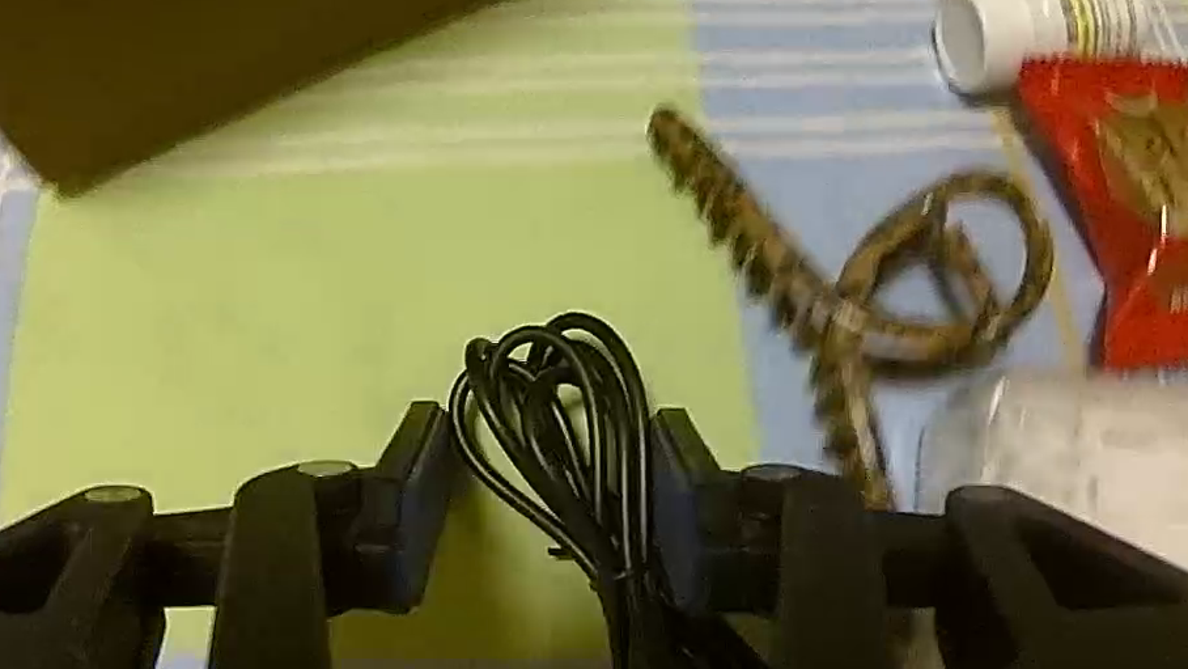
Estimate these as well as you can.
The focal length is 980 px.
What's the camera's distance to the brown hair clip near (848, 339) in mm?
154 mm
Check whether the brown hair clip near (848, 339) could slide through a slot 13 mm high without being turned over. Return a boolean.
false
